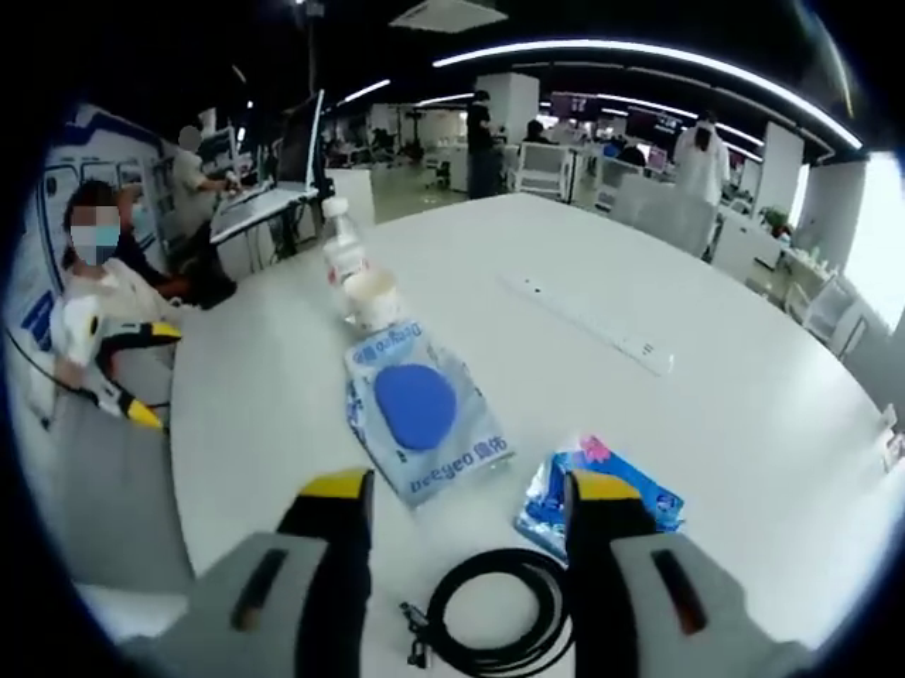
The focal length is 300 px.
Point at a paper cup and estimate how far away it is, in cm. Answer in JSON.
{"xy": [372, 293], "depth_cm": 32.3}
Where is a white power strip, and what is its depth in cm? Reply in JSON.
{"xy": [642, 352], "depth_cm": 35.9}
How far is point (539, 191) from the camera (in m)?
2.600
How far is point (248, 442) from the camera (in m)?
0.252
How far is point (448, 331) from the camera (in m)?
0.394
